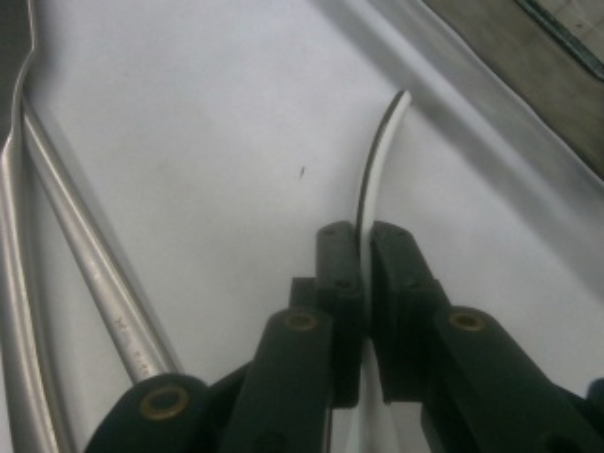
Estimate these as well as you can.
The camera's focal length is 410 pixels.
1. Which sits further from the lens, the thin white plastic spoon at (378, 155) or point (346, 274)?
The thin white plastic spoon at (378, 155)
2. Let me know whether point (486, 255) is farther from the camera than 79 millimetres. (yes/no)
Yes
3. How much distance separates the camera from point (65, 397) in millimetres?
Roughly 130 millimetres
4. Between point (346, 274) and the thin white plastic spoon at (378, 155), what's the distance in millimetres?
Roughly 50 millimetres
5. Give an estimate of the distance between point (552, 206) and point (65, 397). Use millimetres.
Roughly 156 millimetres
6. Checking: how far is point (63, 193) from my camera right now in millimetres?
Roughly 131 millimetres
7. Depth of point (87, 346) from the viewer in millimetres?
Roughly 131 millimetres
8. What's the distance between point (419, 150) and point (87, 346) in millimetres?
Roughly 118 millimetres
